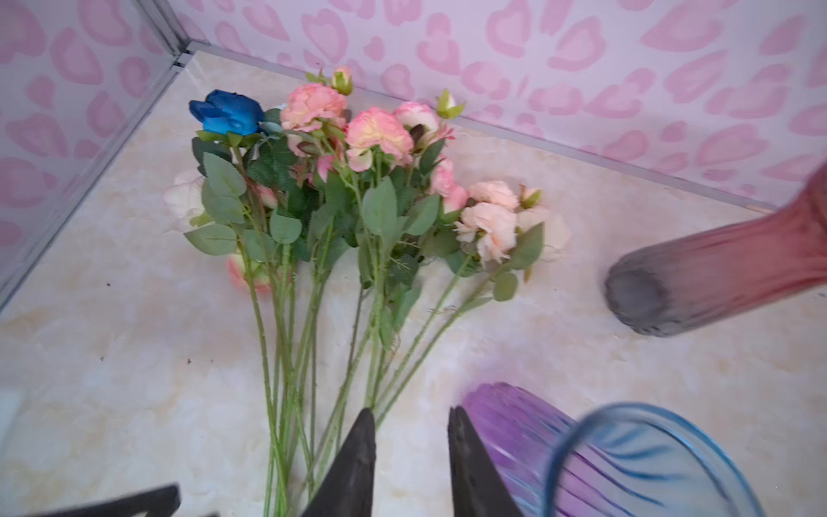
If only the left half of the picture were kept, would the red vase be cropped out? Yes
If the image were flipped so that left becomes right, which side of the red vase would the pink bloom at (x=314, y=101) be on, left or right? Right
